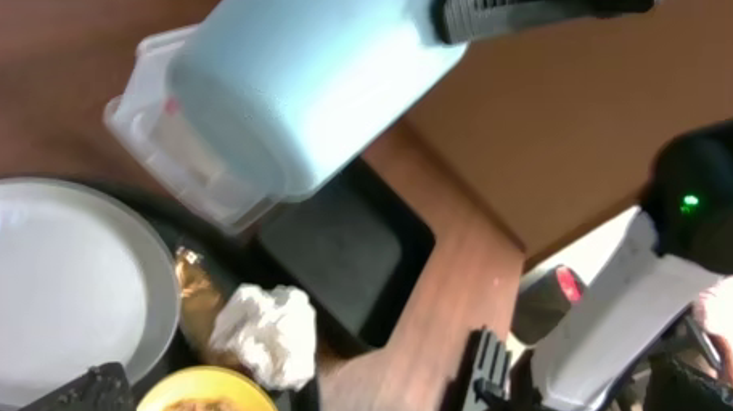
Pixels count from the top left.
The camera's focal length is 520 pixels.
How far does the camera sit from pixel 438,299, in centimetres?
73.4 centimetres

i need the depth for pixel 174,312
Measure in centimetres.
44.2 centimetres

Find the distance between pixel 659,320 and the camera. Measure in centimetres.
38.5 centimetres

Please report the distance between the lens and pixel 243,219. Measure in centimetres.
56.2 centimetres

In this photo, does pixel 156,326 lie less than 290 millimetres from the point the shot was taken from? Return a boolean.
false

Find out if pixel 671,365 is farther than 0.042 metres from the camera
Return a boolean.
true

